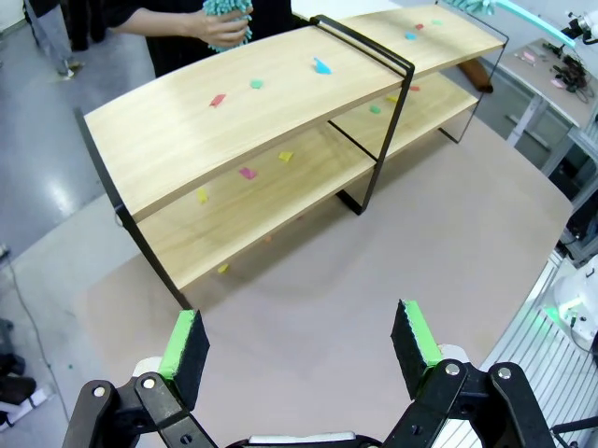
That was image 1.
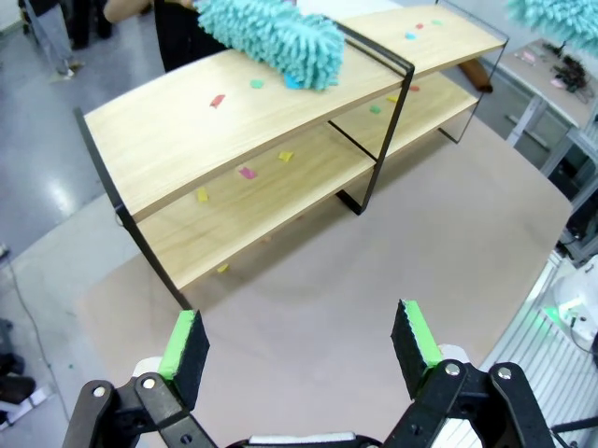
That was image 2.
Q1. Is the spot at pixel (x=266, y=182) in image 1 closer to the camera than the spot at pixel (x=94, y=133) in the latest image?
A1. No

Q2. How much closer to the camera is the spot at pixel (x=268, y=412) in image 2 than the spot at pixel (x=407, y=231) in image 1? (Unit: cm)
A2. 20.1

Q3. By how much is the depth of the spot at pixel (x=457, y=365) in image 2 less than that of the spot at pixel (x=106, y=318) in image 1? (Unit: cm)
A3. 47.1

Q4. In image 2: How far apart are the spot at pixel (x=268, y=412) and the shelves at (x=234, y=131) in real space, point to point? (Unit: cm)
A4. 43.7

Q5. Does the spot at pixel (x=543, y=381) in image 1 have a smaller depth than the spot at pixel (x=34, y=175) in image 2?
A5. Yes

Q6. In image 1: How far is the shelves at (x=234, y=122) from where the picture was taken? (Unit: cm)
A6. 36.1

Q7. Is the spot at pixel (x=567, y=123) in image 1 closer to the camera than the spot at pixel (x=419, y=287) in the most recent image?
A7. No

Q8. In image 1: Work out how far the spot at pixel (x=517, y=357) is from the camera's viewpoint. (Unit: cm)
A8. 69.5

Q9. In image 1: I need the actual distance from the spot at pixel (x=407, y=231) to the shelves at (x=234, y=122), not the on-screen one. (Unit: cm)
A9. 47.7

